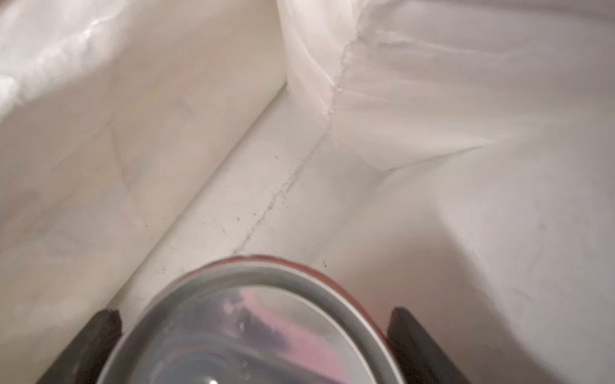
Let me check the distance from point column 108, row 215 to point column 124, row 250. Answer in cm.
2.8 cm

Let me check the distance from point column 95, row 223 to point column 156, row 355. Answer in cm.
8.6 cm

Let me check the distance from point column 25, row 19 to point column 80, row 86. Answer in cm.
2.1 cm

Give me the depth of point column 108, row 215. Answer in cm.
15.3 cm

